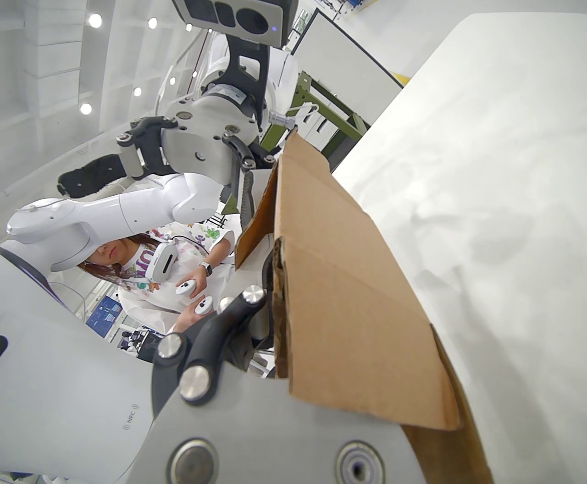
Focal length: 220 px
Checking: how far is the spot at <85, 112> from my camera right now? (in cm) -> Approximately 371 centimetres
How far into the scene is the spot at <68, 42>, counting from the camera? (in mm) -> Approximately 2914 millimetres
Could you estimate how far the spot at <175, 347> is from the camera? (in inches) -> Approximately 3 inches
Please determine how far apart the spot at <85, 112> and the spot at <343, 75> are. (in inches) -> Approximately 196 inches
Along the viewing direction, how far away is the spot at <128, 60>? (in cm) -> Approximately 381 centimetres
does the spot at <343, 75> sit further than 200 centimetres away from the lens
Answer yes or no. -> No
